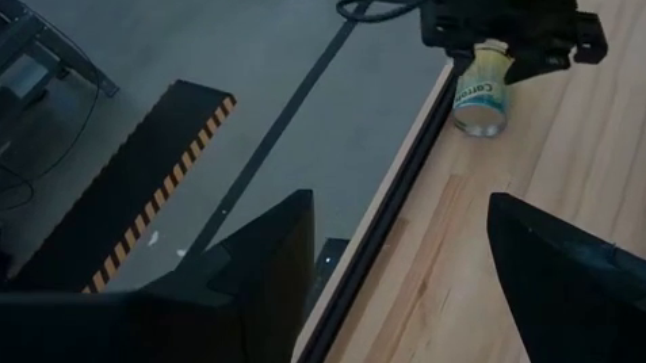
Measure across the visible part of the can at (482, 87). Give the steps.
Physical size ≈ 6.0 cm
Endpoints: (457, 85), (507, 90)
Size in the image = sqrt((507 - 457)^2 + (90 - 85)^2) = 50 px
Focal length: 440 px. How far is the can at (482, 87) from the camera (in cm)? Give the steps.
Distance from the camera = focal length * physical size / size in the image = 440 * 6.0 / 50 = 52.8 cm
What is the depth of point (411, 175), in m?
0.554
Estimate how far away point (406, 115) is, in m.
1.725
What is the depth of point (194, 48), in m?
2.465
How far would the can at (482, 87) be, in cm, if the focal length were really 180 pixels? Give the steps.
Distance from the camera = focal length * physical size / size in the image = 180 * 6.0 / 50 = 21.6 cm
